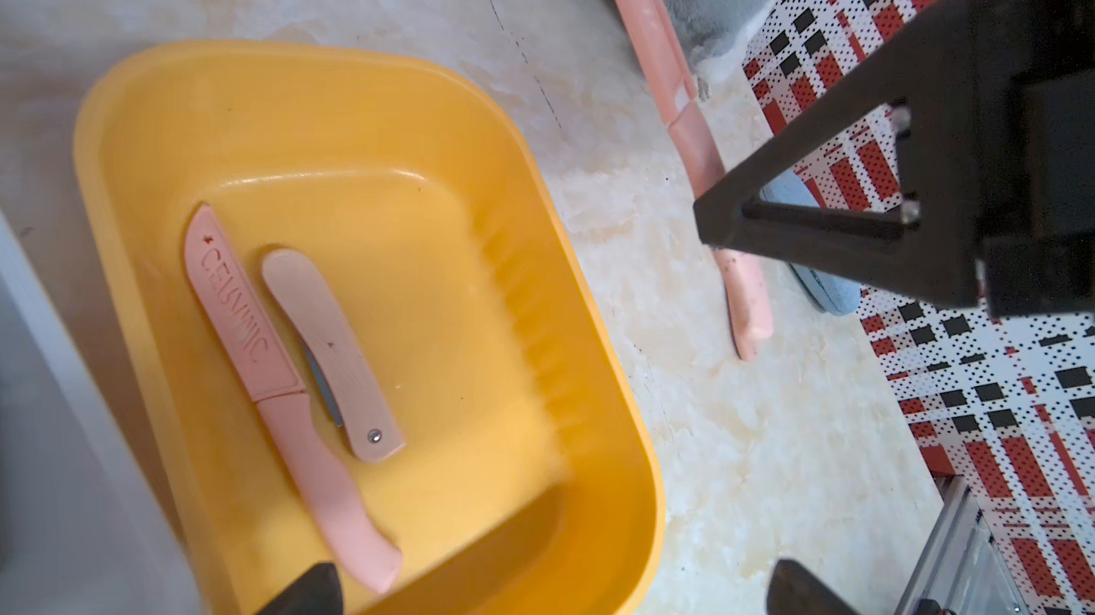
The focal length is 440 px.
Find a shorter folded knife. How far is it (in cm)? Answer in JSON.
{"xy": [330, 346], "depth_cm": 20.1}
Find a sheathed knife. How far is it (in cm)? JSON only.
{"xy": [241, 325], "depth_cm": 18.7}
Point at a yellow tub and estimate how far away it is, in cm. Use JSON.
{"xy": [530, 366], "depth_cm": 25.2}
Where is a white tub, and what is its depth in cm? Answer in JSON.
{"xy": [37, 490], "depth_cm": 14.5}
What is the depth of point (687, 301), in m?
0.356
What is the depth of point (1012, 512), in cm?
51.5
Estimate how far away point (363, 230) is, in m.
0.230
